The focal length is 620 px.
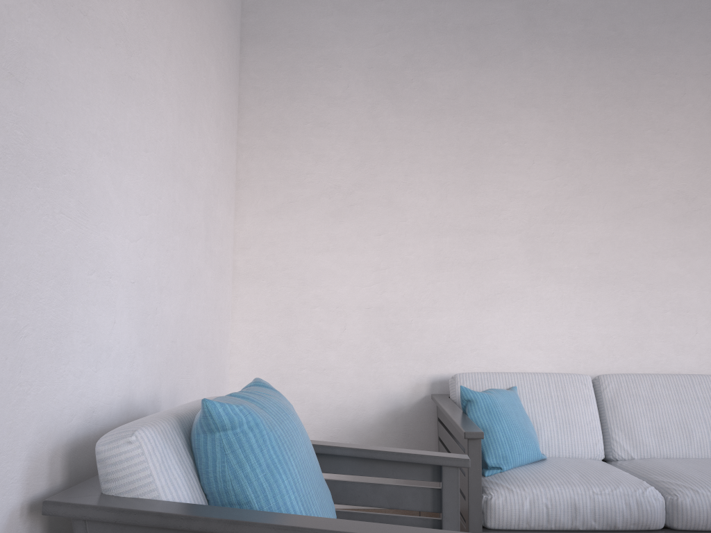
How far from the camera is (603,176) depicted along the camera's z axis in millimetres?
3172

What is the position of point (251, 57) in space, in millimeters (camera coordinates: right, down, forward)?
(-542, -1086, 3195)

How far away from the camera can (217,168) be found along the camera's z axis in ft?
8.77

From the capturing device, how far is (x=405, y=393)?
3029 millimetres

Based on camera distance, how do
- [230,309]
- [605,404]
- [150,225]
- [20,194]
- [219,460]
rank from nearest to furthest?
[20,194], [219,460], [150,225], [605,404], [230,309]

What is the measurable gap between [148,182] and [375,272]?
1539 millimetres

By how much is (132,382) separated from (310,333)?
1470 mm

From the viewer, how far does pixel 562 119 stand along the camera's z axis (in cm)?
320

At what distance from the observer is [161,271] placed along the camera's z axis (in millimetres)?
1867

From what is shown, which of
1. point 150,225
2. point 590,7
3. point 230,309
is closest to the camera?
point 150,225

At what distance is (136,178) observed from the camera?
1631 mm

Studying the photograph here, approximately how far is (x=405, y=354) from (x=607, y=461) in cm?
103

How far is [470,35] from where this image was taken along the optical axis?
3238 mm

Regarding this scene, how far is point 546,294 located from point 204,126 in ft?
6.00

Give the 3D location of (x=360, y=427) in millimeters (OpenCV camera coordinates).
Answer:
(22, 788, 3005)

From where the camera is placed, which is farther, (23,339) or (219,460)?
(219,460)

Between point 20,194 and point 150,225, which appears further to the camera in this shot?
point 150,225

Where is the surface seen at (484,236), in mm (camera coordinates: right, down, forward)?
(657, -153, 3123)

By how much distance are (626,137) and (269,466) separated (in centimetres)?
273

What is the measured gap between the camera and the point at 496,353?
10.0 ft

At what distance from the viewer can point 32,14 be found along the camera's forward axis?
1080mm

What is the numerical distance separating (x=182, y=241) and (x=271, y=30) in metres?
1.60
